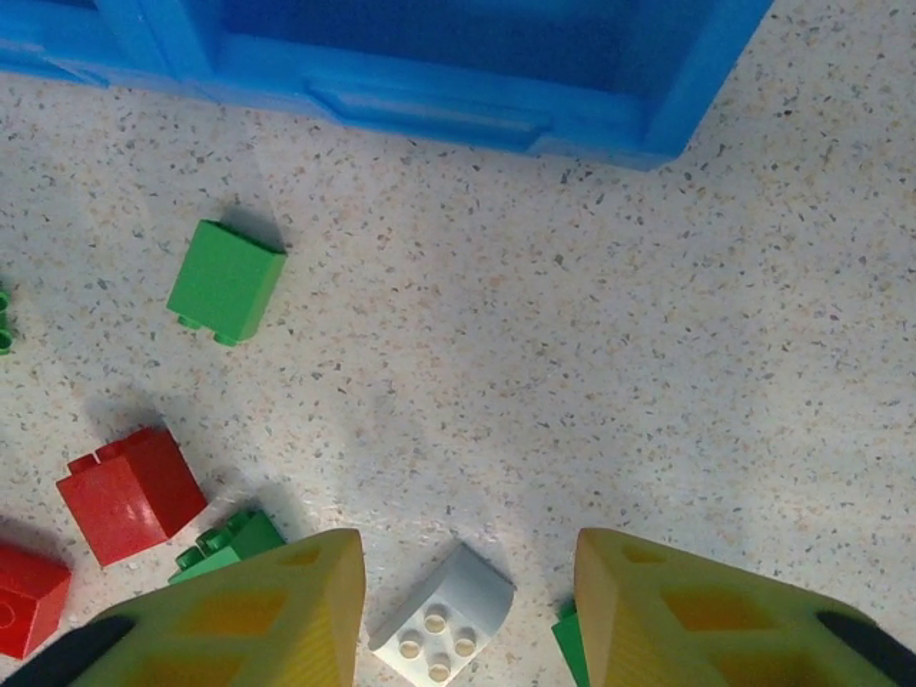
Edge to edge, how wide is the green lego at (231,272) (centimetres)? 3
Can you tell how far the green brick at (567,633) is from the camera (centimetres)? 23
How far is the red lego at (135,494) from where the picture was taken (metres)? 0.21
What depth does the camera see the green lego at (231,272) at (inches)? 8
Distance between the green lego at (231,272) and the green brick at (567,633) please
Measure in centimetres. 20
